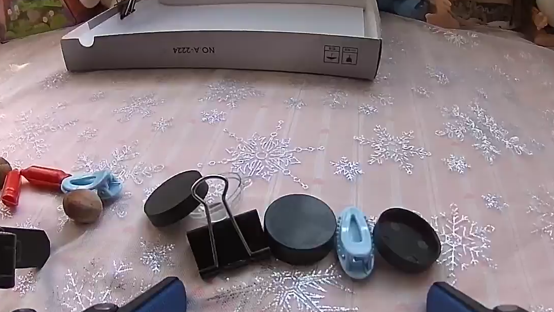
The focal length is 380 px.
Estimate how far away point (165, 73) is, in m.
0.299
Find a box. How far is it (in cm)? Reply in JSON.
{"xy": [221, 50], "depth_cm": 28.8}
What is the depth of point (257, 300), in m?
0.152
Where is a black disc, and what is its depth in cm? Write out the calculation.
Position in the image: (300, 236)
Endpoints: (264, 229), (335, 229)
Apparent span = 335 - 264 = 71 px
Actual span ≈ 3.2 cm
Depth = focal length · actual span / apparent span = 380 · 3.2 / 71 = 17.1 cm
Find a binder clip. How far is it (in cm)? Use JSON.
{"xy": [227, 244], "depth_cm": 16.0}
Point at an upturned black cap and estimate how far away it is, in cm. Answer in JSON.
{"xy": [407, 239], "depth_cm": 17.0}
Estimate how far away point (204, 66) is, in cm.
29.9
